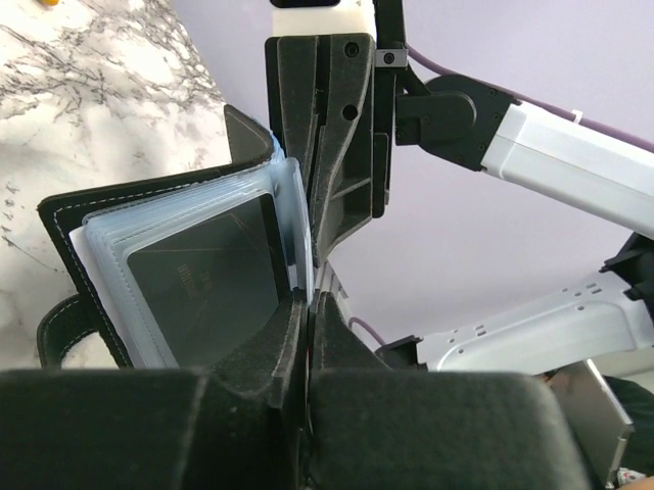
How far is pixel (153, 304) from pixel (585, 238)? Give it in centimeters. Answer in a sentence. -> That's roughly 69.5cm.
Depth of pixel (450, 120) from the viewer? Give it in centimeters. Answer in a sentence. -> That's 28.1cm.
Compute the norm of the vector from pixel (220, 75) to pixel (470, 45). Give it in centimeters. Answer in a sentence. -> I get 34.1cm.
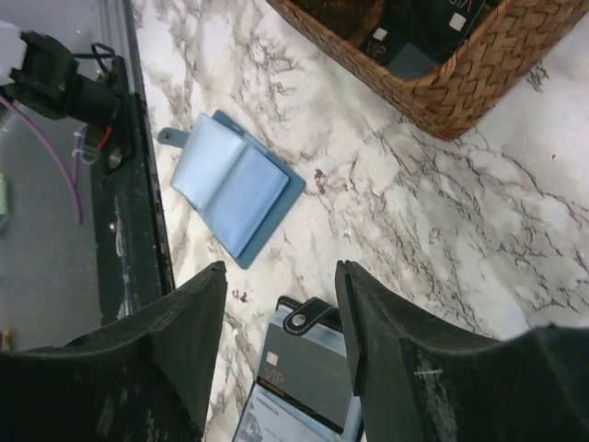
How far is pixel (142, 279) from pixel (332, 56)? Give it in centimeters. Answer in a sentence. -> That's roughly 33.5cm.
Depth of pixel (561, 150) from the viewer? Give it in centimeters. Answer in a sentence. -> That's 22.2cm.
Compute the norm of the vector from pixel (561, 150) to pixel (310, 292). Give it in centimeters. Answer in a sentence. -> I get 20.3cm.
